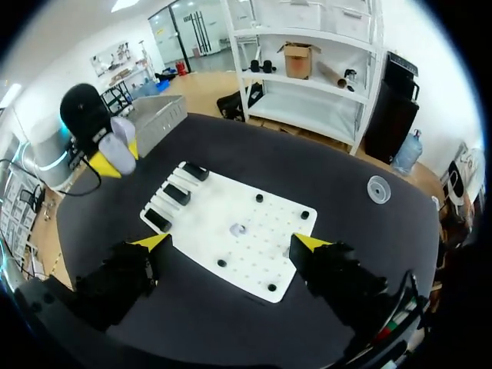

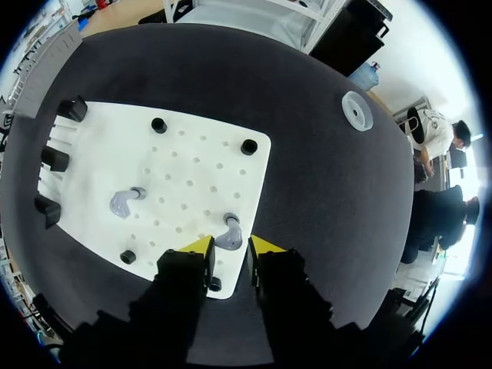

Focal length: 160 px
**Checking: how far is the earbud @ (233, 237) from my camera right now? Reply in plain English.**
The range from the camera to the earbud @ (233, 237) is 9.6 centimeters.

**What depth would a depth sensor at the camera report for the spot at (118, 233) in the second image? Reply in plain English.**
The range from the camera to the spot at (118, 233) in the second image is 11.4 centimeters.

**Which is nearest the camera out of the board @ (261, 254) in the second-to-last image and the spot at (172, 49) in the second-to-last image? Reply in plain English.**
The board @ (261, 254) in the second-to-last image and the spot at (172, 49) in the second-to-last image differ in depth, and the closer of them is the board @ (261, 254) in the second-to-last image.

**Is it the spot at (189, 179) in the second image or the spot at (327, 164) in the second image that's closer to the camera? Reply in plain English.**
Between the spot at (189, 179) in the second image and the spot at (327, 164) in the second image, the one closer to the camera is the spot at (189, 179) in the second image.

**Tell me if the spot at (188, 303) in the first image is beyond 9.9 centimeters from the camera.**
Yes

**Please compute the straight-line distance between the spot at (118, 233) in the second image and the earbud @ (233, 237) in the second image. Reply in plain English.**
In the real scene, the spot at (118, 233) in the second image and the earbud @ (233, 237) in the second image are separated by 10.9 centimeters, point to point.

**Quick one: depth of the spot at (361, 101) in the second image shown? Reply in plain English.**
Looking through the camera, the spot at (361, 101) in the second image shown is about 17.4 centimeters away.

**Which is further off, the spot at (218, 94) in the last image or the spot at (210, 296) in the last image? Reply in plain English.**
Between the spot at (218, 94) in the last image and the spot at (210, 296) in the last image, the greater distance from the camera belongs to the spot at (218, 94) in the last image.

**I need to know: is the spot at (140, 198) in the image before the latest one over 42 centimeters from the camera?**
No

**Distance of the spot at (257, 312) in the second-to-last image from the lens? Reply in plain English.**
The scene depth at the spot at (257, 312) in the second-to-last image is 16.9 centimeters.

